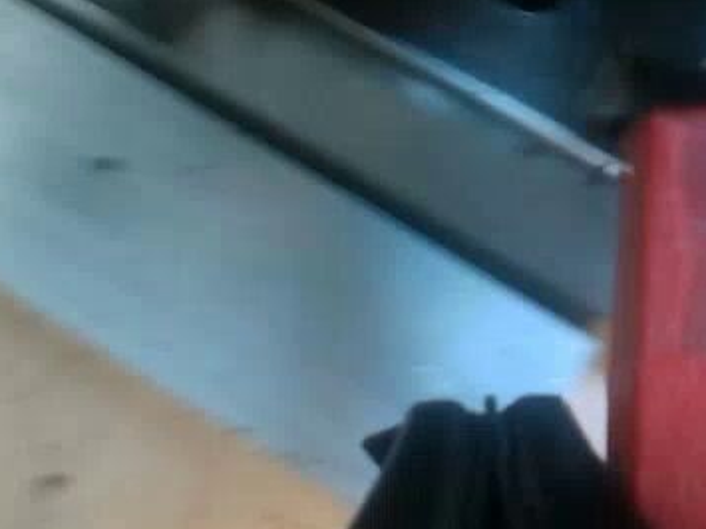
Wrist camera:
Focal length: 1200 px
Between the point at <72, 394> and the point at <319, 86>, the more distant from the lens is the point at <72, 394>.
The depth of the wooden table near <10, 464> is twenty-nine centimetres.
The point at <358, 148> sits twenty-four centimetres from the camera.
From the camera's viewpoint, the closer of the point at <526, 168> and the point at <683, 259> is the point at <683, 259>.
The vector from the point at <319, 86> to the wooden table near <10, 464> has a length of twelve centimetres.
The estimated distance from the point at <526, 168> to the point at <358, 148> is three centimetres.
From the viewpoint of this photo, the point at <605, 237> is twenty-four centimetres away.
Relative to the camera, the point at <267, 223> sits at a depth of twenty-four centimetres.
